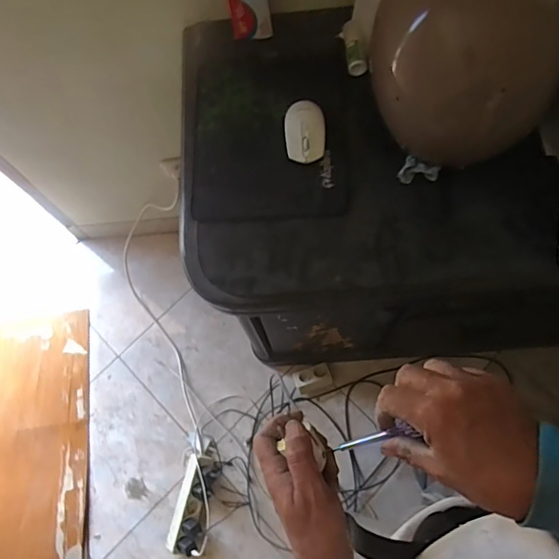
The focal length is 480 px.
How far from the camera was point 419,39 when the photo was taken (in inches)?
22.77

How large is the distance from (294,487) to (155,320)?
1.19 meters

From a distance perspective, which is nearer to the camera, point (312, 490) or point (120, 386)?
point (312, 490)

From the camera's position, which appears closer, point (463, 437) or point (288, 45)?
point (463, 437)

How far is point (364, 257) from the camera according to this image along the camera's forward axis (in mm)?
664

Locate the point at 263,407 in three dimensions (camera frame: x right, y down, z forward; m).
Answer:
(-0.047, 0.377, 1.408)

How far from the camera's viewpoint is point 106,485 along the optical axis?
4.479 feet

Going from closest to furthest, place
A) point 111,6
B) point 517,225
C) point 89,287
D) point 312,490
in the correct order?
1. point 312,490
2. point 517,225
3. point 111,6
4. point 89,287

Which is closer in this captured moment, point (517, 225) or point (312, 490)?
point (312, 490)

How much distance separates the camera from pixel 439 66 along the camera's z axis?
0.59 m

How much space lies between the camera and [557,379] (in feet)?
4.49

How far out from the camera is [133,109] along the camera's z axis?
1.09 m

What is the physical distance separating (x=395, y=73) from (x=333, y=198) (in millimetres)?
181

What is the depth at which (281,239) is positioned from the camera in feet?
2.23

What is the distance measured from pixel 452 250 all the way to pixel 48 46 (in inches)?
33.49

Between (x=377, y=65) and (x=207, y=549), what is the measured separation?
1279 mm

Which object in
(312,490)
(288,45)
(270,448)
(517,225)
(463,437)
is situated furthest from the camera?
(288,45)

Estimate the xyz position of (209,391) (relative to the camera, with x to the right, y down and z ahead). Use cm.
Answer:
(-21.1, 33.6, 143.9)

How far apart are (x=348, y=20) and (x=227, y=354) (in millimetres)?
970

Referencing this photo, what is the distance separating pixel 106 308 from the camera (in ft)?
5.03

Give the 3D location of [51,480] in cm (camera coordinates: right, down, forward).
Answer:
(-65.1, 57.4, 136.8)

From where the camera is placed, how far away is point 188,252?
685mm

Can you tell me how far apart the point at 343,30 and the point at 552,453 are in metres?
0.70
